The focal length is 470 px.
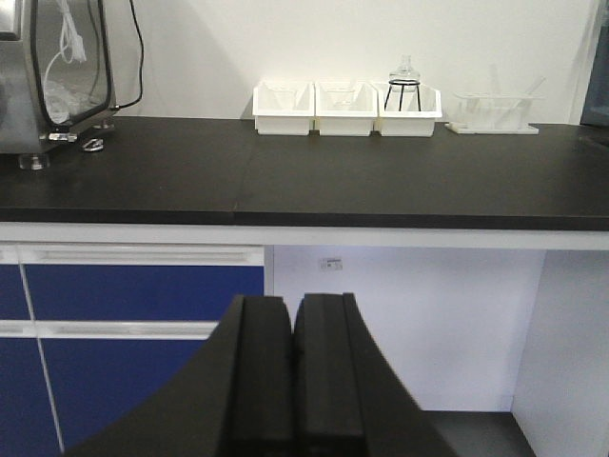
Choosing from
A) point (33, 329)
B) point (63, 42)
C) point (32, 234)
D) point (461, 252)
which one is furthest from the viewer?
point (461, 252)

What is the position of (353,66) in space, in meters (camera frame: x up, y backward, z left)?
(0.396, -1.315, -0.167)

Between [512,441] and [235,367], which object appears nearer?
[235,367]

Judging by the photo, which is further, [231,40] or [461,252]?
[231,40]

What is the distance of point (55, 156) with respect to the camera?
3.132 feet

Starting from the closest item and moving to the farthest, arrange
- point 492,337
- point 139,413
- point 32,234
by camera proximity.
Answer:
point 139,413 → point 32,234 → point 492,337

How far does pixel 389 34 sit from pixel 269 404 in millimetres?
1328

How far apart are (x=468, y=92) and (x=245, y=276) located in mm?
928

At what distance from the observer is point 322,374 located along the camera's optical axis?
3.33 inches

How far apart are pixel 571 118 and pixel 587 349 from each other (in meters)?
0.714

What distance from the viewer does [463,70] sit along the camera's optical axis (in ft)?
4.335

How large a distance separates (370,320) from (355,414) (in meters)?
1.158

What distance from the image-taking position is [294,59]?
1306 mm

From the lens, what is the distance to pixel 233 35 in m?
1.280

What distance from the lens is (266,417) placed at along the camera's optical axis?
7.9 centimetres

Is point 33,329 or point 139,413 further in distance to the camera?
point 33,329

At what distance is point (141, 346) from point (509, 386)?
0.984 m

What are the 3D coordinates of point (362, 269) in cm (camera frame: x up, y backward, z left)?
(-14.6, -112.4, -16.4)

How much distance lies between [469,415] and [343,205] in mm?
916

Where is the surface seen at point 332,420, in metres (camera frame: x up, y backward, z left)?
(-0.033, -0.074, -0.006)

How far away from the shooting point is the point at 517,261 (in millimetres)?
1132

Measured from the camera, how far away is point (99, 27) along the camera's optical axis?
1.138 meters

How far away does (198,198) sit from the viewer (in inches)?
29.45
